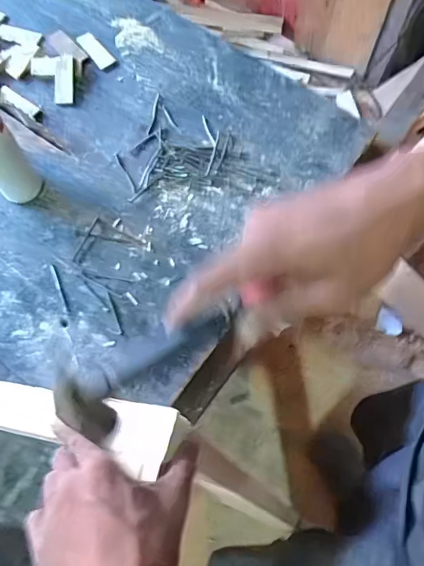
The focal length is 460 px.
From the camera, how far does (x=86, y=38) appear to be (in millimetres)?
712

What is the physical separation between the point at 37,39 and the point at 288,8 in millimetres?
1085

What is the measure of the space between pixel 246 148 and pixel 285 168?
6.3cm

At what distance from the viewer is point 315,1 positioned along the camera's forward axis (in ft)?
4.553

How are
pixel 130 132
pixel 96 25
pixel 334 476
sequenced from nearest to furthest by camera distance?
1. pixel 130 132
2. pixel 96 25
3. pixel 334 476

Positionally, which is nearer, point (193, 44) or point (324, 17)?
point (193, 44)

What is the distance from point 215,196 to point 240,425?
0.864 metres

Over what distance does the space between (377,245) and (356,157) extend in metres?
0.440

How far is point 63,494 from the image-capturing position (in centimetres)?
32.1

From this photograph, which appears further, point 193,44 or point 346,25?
point 346,25

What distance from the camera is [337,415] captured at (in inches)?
52.11

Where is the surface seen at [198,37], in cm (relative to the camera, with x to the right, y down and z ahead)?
(-2.1, -38.5, 72.6)

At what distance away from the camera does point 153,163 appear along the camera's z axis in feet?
2.125

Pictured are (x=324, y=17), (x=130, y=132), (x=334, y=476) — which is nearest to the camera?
(x=130, y=132)

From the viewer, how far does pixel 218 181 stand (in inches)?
25.28

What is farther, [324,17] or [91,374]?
[324,17]

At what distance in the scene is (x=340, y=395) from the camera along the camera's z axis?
1365 mm

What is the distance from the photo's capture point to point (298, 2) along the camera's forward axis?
4.775 feet

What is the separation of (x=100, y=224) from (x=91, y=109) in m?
0.191

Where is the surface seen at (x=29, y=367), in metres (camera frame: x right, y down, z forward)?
(-0.220, 0.101, 0.559)

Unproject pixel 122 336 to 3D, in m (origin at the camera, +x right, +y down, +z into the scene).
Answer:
(-0.111, 0.066, 0.572)

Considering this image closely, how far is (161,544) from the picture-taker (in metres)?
0.302

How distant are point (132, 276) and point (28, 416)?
231 mm
